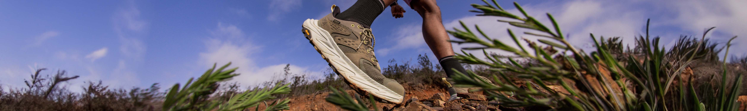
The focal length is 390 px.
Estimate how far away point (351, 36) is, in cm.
94.5
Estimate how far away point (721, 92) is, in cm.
31.6
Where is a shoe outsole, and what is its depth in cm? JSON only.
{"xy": [346, 65], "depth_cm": 87.6}
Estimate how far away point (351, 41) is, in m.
0.940
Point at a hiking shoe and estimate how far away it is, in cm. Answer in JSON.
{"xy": [352, 56], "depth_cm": 92.6}
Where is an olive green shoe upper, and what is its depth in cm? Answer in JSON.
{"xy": [358, 48], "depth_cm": 94.4}
